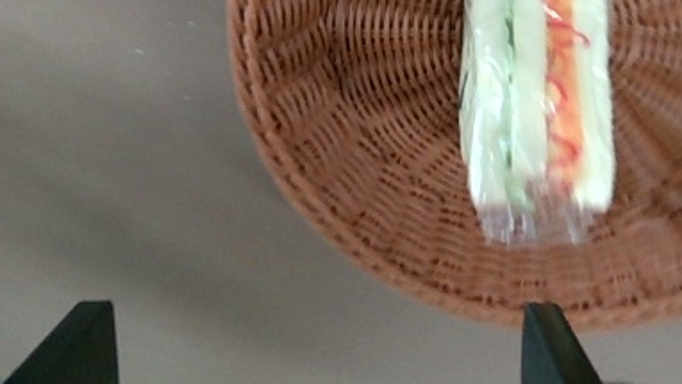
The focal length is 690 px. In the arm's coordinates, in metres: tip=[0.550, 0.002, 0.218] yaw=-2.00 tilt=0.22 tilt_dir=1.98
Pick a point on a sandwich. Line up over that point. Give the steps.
Sandwich: at (538, 56)
Going straight down, the gripper lands at: (407, 68)
Offset right in the picture ≈ 0.056 m
Offset up in the picture ≈ 0.031 m
Picture right, in the arm's axes = (cos(yaw), sin(yaw)) = (cos(-2.00), sin(-2.00)) = (-0.416, -0.909)
Picture up, in the arm's axes = (-sin(yaw), cos(yaw)) = (0.909, -0.416)
Move = offset right · picture right + offset up · picture up = 0.056 · (-0.416, -0.909) + 0.031 · (0.909, -0.416) = (0.005, -0.064) m
Target = tip + move = (0.550, 0.002) + (0.005, -0.064) = (0.555, -0.062) m
Distance to move = √(0.005² + (-0.064)²) = 0.064 m
Lined up to begin with (within 0.02 m)? 0.064 ≥ 0.02, so no
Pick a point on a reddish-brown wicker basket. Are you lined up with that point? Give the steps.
Reddish-brown wicker basket: at (336, 11)
Going straight down, the gripper lands at: (407, 68)
Offset right in the picture ≈ -0.037 m
Offset up in the picture ≈ 0.027 m
Picture right, in the arm's axes = (cos(yaw), sin(yaw)) = (cos(-2.00), sin(-2.00)) = (-0.416, -0.909)
Picture up, in the arm's axes = (-sin(yaw), cos(yaw)) = (0.909, -0.416)
Move = offset right · picture right + offset up · picture up = -0.037 · (-0.416, -0.909) + 0.027 · (0.909, -0.416) = (0.040, 0.022) m
Target = tip + move = (0.550, 0.002) + (0.040, 0.022) = (0.590, 0.024) m
Distance to move = √(0.040² + 0.022²) = 0.046 m
Lined up (within 0.02 m)? 0.046 ≥ 0.02, so no
